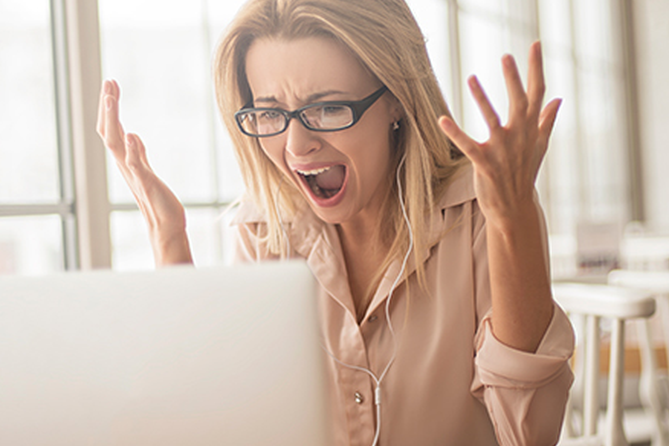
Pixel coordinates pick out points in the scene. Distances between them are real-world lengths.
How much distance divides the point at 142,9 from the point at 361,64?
1.33m

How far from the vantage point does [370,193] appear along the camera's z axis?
52.7 inches

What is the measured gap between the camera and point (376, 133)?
130 cm

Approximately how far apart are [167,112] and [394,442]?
1.52 m

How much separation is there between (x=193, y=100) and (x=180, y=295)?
2.01 meters

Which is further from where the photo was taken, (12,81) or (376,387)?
(12,81)

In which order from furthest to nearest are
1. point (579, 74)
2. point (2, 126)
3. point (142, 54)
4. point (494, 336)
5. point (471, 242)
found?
point (579, 74) → point (142, 54) → point (2, 126) → point (471, 242) → point (494, 336)

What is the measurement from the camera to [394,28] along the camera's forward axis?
126cm

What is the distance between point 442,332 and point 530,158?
0.39 metres

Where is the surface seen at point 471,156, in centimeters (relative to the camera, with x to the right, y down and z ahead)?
(14, -7, 93)

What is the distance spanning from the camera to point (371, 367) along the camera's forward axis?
1280 mm

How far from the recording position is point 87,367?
2.35ft

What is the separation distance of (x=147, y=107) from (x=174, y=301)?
186cm

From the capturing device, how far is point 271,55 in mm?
1273

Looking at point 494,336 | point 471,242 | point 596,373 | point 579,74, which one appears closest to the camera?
point 494,336

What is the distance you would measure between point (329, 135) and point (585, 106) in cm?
559

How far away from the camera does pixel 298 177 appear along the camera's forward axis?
51.9 inches

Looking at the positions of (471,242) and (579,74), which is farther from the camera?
(579,74)

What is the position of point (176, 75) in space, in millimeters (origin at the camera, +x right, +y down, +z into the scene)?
(-458, -427, 2561)

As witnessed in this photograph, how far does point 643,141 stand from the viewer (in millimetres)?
7610

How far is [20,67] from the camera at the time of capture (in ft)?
6.93

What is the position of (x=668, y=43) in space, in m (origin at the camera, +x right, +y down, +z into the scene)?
(2.82, -1.51, 7.43)

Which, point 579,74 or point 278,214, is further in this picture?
point 579,74
